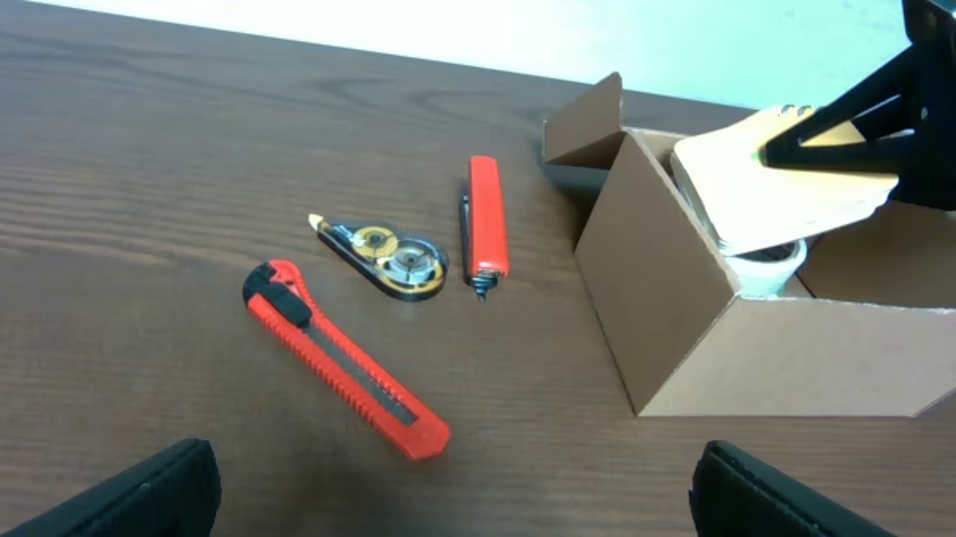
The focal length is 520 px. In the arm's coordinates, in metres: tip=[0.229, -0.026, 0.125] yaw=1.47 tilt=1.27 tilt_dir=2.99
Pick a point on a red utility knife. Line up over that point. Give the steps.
Red utility knife: at (277, 296)
Going straight down, the gripper lands: below the image
Offset right in the image ~ -0.074 m
Offset up in the image ~ 0.150 m
Image right, in the arm's axes = (cos(yaw), sin(yaw)) = (cos(1.47), sin(1.47)) = (0.101, 0.995)
Image up, in the arm's axes = (-sin(yaw), cos(yaw)) = (-0.995, 0.101)
Move = offset right * image right + offset up * image up = -0.074 * (0.101, 0.995) + 0.150 * (-0.995, 0.101) = (-0.157, -0.058) m
New position = tip + move = (0.229, -0.026) + (-0.157, -0.058) = (0.072, -0.084) m
Length of the move = sqrt((-0.157)**2 + (-0.058)**2) = 0.167 m
Lined up to begin with (within 0.02 m)? 0.167 >= 0.02, so no
